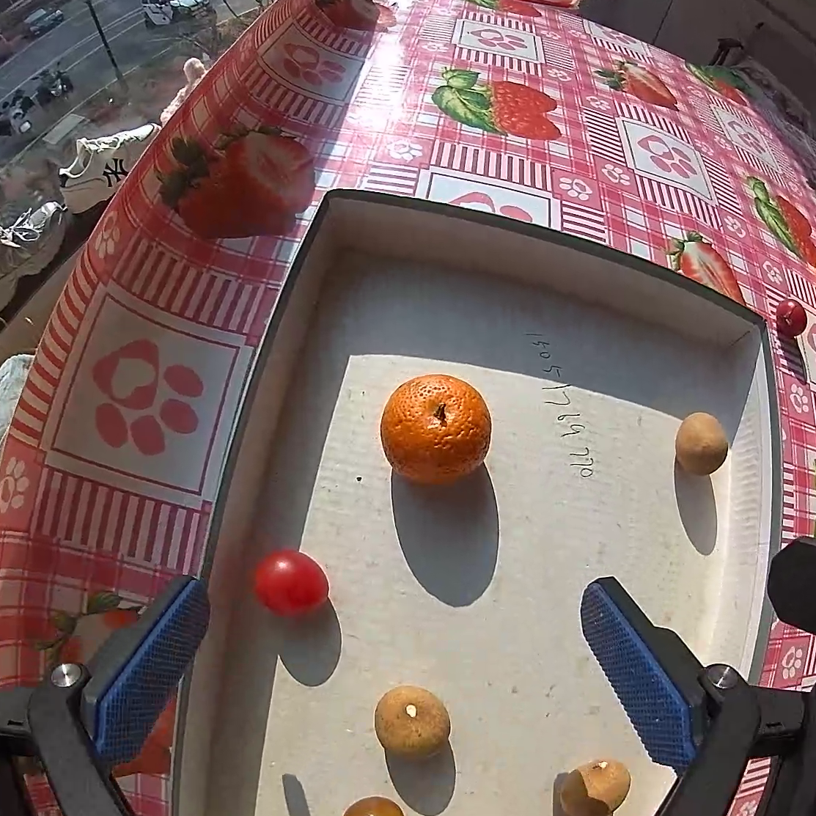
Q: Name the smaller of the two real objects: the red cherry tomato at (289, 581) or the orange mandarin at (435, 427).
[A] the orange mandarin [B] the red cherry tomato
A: B
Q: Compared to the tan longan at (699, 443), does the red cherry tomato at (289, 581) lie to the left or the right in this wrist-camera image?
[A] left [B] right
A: A
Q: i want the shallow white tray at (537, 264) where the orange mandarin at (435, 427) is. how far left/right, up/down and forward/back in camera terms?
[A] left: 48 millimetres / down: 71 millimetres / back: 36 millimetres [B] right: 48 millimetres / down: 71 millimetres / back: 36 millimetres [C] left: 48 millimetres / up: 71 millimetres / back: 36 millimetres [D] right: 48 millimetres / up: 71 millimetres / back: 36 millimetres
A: A
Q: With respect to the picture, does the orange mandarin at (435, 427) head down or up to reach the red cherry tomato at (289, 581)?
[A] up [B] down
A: B
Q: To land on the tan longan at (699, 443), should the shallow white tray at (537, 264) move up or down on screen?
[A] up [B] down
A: B
